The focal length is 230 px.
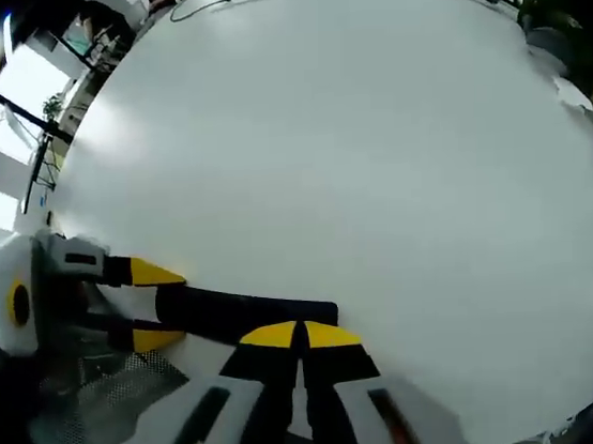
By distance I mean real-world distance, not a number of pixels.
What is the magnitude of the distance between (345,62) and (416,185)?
142 mm

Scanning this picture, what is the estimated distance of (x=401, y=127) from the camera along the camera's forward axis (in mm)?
150

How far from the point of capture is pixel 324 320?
0.417ft

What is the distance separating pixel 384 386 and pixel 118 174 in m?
0.357

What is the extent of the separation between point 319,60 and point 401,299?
22.6 centimetres

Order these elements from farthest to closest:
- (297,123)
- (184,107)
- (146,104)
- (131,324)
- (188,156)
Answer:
(146,104) → (184,107) → (188,156) → (297,123) → (131,324)

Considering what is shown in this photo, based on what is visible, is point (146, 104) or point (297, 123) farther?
point (146, 104)

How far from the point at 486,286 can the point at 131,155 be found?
404 mm

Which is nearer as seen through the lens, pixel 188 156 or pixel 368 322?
pixel 368 322

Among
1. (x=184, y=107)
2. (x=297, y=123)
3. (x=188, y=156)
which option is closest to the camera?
(x=297, y=123)

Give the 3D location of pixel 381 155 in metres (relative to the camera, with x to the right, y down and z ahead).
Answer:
(0.061, -0.048, 0.150)

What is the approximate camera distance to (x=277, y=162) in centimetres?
17.1

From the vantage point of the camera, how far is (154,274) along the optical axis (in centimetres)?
14.3

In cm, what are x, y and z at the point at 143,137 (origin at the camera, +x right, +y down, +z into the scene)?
(-20.6, -11.4, 23.9)

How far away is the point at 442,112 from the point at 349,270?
5.93 inches

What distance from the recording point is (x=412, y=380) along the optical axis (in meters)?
0.111

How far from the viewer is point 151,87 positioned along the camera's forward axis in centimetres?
27.7

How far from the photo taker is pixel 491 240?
11.6 cm

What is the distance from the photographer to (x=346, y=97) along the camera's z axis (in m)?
0.168

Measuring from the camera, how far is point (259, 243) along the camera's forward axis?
0.527 ft

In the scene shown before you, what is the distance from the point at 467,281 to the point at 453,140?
107mm

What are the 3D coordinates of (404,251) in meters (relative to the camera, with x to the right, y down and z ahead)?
(0.069, 0.019, 0.133)

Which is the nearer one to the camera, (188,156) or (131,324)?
(131,324)
